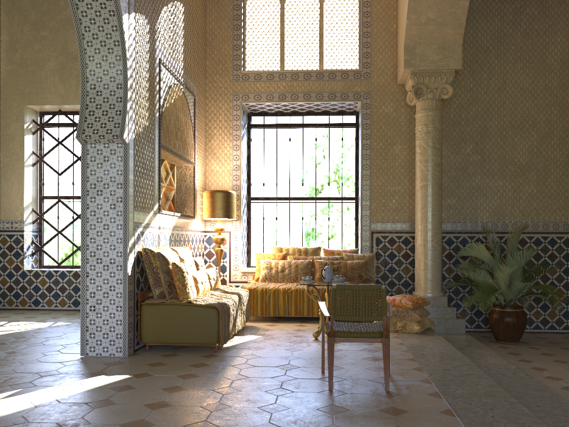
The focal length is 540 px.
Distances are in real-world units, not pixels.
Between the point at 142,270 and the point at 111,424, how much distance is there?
3811mm

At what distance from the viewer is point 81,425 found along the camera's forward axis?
4876 millimetres

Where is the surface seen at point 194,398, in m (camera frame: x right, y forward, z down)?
(-0.98, 5.74, 1.99)

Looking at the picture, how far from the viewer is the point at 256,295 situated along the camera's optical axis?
37.2 feet

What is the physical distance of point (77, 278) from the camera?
1305 cm

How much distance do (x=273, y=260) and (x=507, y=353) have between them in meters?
5.15

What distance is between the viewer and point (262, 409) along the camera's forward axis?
5.36 metres

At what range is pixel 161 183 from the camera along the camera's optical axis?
10332 mm

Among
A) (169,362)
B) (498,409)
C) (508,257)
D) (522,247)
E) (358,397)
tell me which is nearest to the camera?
(498,409)

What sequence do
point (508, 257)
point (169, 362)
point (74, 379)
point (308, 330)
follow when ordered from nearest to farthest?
point (74, 379), point (169, 362), point (308, 330), point (508, 257)

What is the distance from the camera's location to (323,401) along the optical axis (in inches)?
220

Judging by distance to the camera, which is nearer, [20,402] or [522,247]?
[20,402]

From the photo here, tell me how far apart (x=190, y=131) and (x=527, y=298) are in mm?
8403

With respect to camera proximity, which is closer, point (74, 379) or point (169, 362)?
point (74, 379)

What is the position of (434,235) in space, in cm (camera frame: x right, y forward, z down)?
(322, 1149, 47)

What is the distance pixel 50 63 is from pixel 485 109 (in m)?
10.4

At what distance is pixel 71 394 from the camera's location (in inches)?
232

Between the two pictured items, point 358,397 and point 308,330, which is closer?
point 358,397

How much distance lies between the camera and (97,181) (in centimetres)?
793

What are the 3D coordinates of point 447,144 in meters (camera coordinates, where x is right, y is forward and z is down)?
(3.76, 12.48, -1.60)

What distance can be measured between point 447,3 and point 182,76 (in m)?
5.49

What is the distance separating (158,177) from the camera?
9.38 metres

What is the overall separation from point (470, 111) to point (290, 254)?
5277 mm
